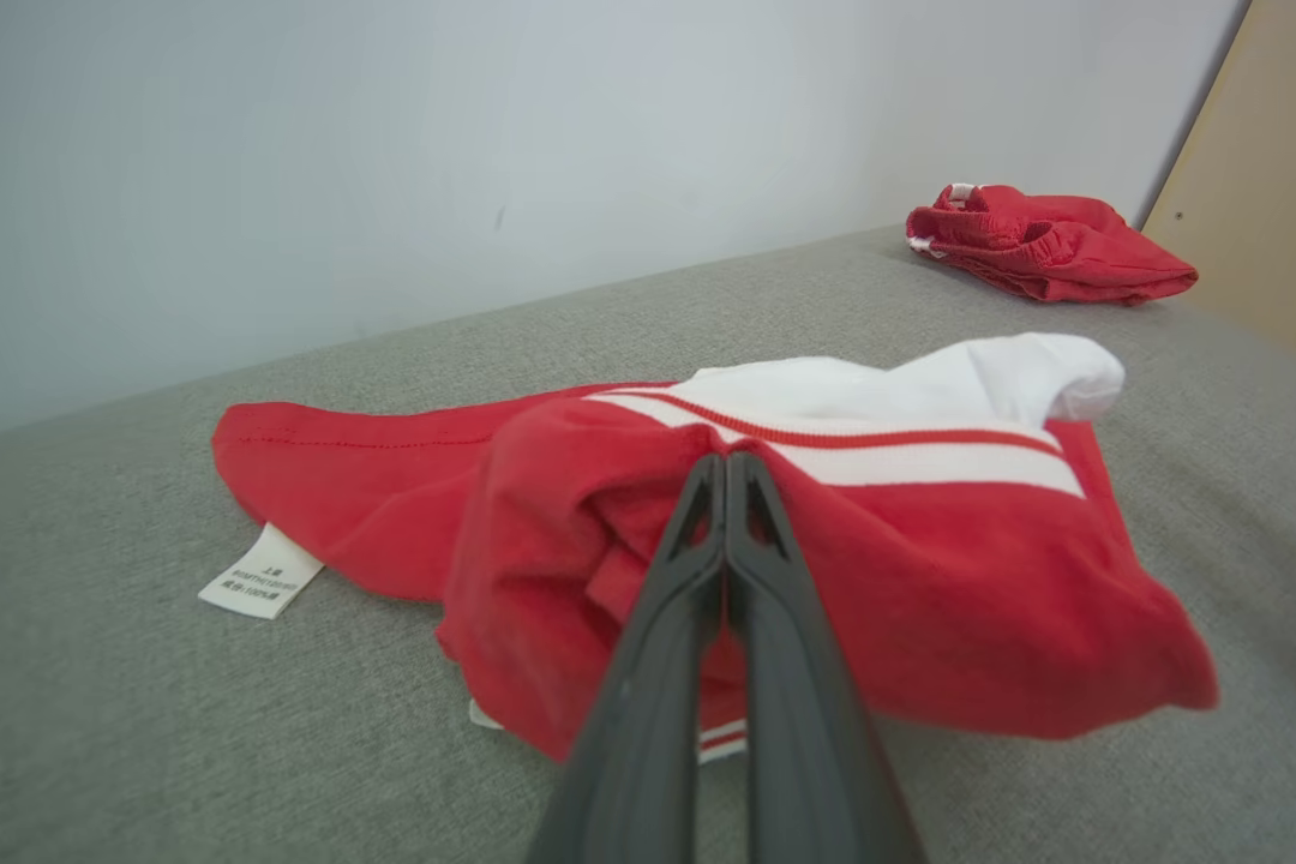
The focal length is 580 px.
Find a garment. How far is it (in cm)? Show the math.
Position in the image: (1049, 247)
Edges: (906, 226), (1192, 268)
Size in pixels = √((1192 − 906)² + (268 − 226)²) = 289 px
Actual size ≈ 19.2 cm
Depth = focal length × actual size / size in pixels = 580 × 19.2 / 289 = 38.5 cm
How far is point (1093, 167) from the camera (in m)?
0.890
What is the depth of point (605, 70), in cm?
42.9
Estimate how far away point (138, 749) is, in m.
0.131
